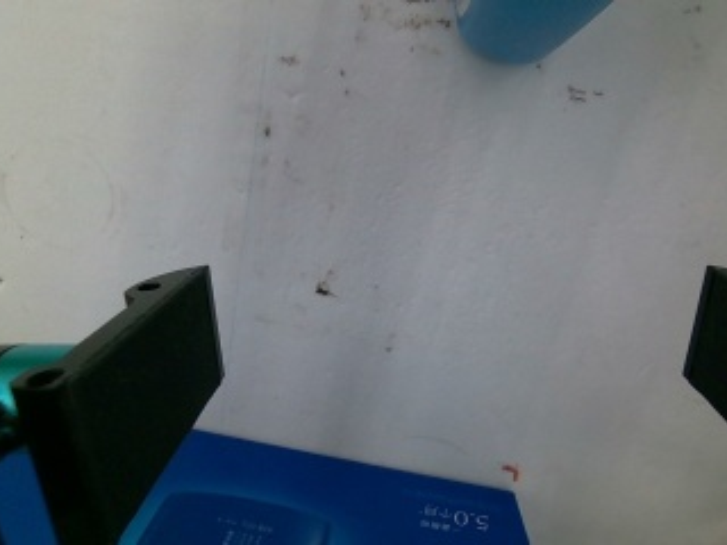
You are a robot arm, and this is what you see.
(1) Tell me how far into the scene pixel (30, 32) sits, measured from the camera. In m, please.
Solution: Maybe 0.223 m.
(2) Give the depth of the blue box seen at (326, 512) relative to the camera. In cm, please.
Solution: 21.4 cm from the camera.
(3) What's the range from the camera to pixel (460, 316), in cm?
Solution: Approximately 23.5 cm.
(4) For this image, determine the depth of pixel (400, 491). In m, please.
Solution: Estimated at 0.237 m.
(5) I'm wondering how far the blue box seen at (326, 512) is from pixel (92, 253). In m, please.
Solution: Best guess: 0.160 m.
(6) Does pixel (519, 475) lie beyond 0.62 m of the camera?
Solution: no
